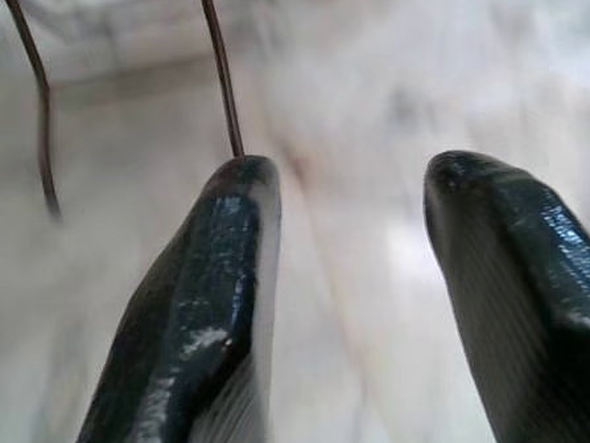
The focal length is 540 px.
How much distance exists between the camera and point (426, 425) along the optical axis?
2.703 ft

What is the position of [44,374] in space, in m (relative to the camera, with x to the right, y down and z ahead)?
(-0.456, 0.277, 0.964)

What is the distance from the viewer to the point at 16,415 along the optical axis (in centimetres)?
93.7

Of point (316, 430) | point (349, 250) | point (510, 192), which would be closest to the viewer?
point (510, 192)

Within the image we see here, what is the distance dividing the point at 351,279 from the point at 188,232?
0.90m

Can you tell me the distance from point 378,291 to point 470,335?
0.87 meters

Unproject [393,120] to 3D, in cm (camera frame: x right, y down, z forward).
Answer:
(20.6, -21.2, 112.0)

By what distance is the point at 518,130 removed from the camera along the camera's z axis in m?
1.04

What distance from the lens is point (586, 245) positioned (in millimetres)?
63

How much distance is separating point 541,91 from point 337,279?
0.57 metres

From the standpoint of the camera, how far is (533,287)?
0.199 ft

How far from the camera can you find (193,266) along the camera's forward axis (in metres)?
0.06

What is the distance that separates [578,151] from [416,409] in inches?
22.31

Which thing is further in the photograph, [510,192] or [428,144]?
[428,144]

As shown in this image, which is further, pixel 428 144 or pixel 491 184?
pixel 428 144

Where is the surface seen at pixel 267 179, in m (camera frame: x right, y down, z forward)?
(-0.004, -0.006, 0.078)

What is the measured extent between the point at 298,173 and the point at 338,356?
1.271 feet

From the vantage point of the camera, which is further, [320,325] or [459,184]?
[320,325]

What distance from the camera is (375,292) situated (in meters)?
0.94

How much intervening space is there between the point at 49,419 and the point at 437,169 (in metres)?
1.01

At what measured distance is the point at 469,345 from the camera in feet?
0.28

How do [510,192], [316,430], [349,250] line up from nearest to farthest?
[510,192], [316,430], [349,250]

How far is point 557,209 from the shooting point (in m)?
0.07
